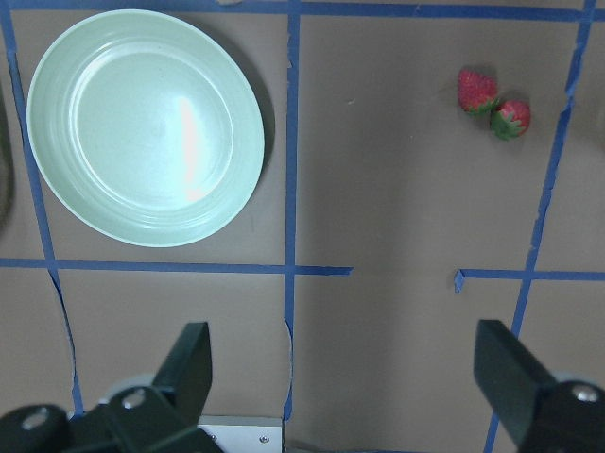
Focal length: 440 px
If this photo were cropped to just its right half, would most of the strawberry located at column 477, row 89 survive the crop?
yes
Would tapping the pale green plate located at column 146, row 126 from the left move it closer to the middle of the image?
yes
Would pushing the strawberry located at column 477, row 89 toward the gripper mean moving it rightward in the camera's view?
no
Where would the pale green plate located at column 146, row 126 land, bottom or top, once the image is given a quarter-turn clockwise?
top
